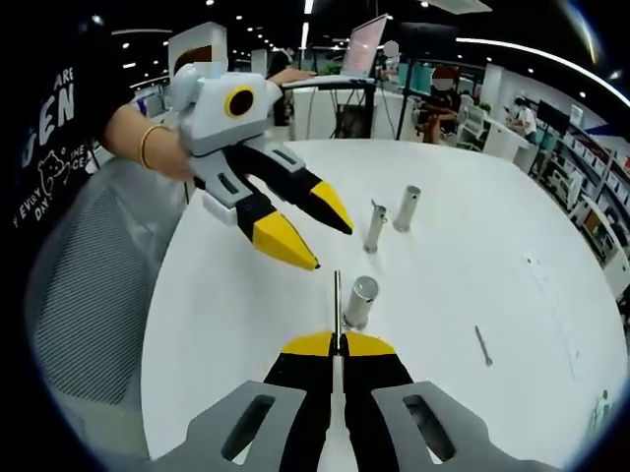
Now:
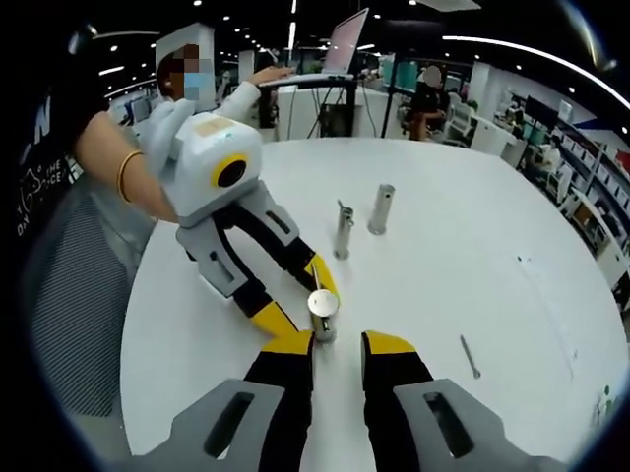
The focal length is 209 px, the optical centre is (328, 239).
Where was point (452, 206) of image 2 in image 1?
[468, 208]
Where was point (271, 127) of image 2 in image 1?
[285, 125]
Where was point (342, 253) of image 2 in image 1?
[371, 247]
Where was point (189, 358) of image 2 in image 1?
[223, 346]
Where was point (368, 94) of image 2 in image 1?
[386, 97]
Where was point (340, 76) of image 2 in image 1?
[361, 79]
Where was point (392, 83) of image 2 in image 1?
[407, 85]
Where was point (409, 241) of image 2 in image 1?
[431, 239]
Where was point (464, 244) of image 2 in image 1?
[479, 244]
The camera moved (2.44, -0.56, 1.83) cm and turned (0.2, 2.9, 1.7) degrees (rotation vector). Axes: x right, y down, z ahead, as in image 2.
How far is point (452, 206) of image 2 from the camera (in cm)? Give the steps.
Match in image 1: (468, 208)
Lens distortion: too large to triangulate
Depth by eye ≈ 33.0 cm
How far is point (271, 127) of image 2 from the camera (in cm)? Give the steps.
Match in image 1: (285, 125)
Lens distortion: too large to triangulate
Depth by eye ≈ 308.2 cm
